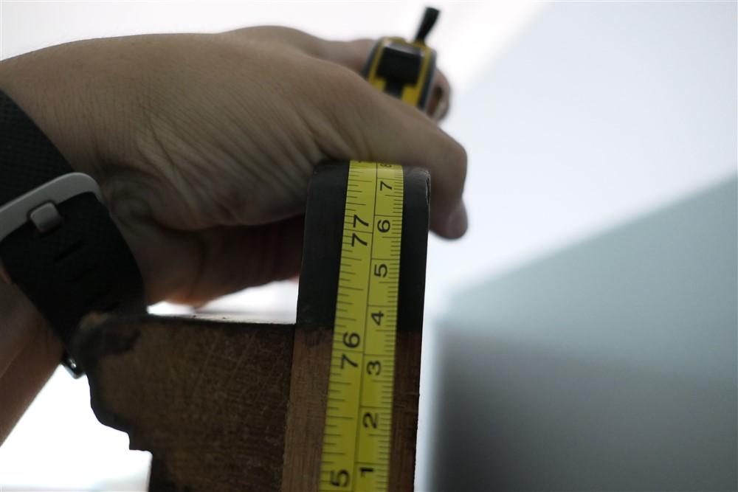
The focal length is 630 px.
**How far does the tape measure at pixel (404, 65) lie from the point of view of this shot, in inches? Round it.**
~9 inches

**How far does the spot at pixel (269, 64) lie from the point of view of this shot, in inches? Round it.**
~7 inches

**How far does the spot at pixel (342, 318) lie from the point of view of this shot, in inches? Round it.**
~5 inches

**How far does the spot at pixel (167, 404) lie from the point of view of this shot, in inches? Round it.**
~5 inches

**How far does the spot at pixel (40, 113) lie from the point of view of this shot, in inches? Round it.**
~6 inches

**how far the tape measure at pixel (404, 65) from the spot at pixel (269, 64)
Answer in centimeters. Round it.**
~7 centimeters

